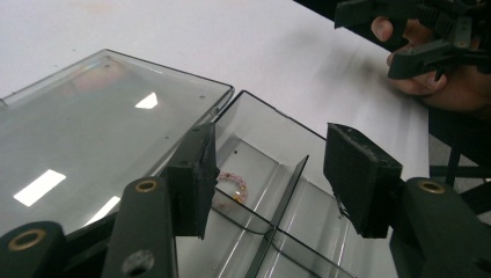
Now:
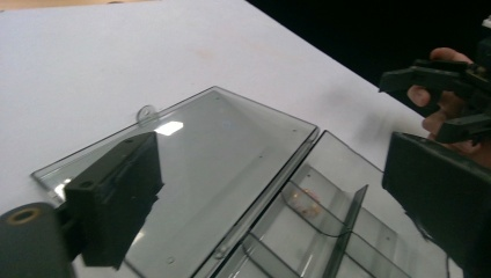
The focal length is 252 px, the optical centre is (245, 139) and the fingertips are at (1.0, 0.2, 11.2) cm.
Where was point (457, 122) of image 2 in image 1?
[411, 52]
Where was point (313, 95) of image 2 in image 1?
[253, 44]
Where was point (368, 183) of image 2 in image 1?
[309, 154]
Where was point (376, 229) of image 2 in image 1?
[326, 207]
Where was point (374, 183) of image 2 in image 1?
[315, 153]
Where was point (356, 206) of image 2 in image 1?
[292, 187]
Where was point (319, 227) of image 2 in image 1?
[242, 223]
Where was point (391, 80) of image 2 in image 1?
[348, 12]
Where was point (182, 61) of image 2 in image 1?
[61, 20]
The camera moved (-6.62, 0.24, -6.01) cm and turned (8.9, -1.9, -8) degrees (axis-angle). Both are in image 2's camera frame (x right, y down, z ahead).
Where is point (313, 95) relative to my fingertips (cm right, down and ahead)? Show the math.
Same point in image 1: (253, 44)
Lens distortion: small
Without the rotation = (253, 44) rotated by (-8.9, 1.9, 8) degrees = (271, 89)
Shift in x = 271 - 313 = -42 px
Pixels from centre = 271 - 245 = 26 px
Depth = (focal length * move right - pixels from centre * move ahead) / shift = (252 * (-6.62) - 26 * (-6.01)) / (-42) = (-1668.24 - (-156.26)) / (-42) = -1511.98 / (-42) = 36.0 cm
Right of the camera = (x - centre x) * depth / focal length = (313 - 245) * 36.0 / 252 = 9.7 cm
Down from the camera = (y - centre y) * depth / focal length = (95 - 139) * 36.0 / 252 = -6.3 cm
From the fingertips = (right, down, depth) - fingertips = (9.7, -6.3, 36.0) - (1.0, 0.2, 11.2) = (8.7, -6.5, 24.8) cm
Is that point where the fingertips would close? no
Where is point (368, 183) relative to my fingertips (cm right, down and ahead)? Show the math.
Same point in image 1: (309, 154)
Lens distortion: small
Without the rotation = (309, 154) rotated by (-8.9, 1.9, 8) degrees = (314, 204)
Shift in x = 314 - 368 = -54 px
Pixels from centre = 314 - 245 = 69 px
Depth = (focal length * move right - pixels from centre * move ahead) / shift = (252 * (-6.62) - 69 * (-6.01)) / (-54) = (-1668.24 - (-414.69)) / (-54) = -1253.55 / (-54) = 23.2 cm
Right of the camera = (x - centre x) * depth / focal length = (368 - 245) * 23.2 / 252 = 11.3 cm
Down from the camera = (y - centre y) * depth / focal length = (183 - 139) * 23.2 / 252 = 4.1 cm
From the fingertips = (right, down, depth) - fingertips = (11.3, 4.1, 23.2) - (1.0, 0.2, 11.2) = (10.3, 3.9, 12.0) cm
Is that point where the fingertips would close? no
